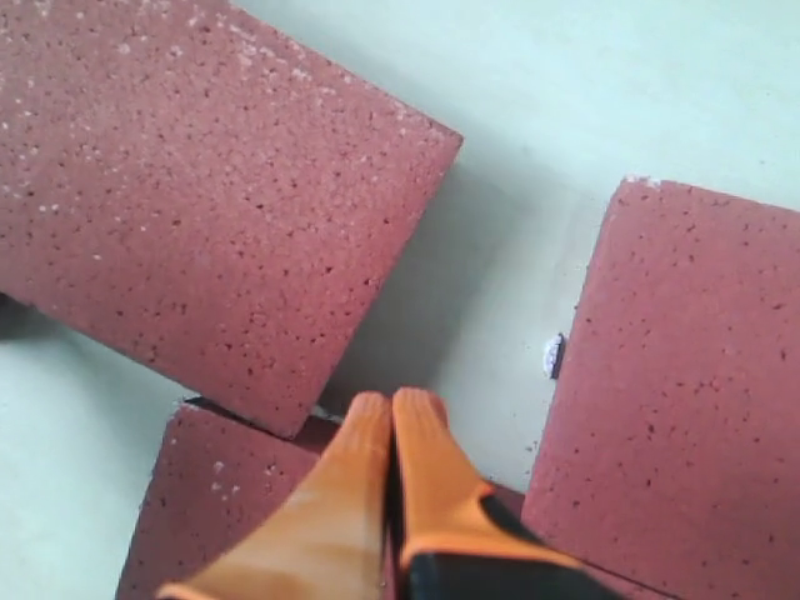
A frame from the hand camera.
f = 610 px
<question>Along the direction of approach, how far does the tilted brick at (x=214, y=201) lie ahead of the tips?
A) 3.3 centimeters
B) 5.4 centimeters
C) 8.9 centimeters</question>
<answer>C</answer>
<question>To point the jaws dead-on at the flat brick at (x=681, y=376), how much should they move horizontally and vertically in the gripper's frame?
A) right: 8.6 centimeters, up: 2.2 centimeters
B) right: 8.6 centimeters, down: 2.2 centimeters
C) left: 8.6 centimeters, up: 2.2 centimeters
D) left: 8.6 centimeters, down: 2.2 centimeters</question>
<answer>B</answer>
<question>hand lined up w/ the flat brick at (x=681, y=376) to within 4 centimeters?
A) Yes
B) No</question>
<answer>B</answer>
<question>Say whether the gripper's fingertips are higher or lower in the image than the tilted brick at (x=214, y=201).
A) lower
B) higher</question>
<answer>A</answer>
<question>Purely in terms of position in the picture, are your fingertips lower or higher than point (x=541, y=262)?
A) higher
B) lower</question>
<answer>B</answer>
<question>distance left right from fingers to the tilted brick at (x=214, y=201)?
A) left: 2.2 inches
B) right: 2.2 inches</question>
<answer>A</answer>
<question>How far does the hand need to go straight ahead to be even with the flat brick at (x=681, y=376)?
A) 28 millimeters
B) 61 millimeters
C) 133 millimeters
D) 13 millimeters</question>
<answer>B</answer>
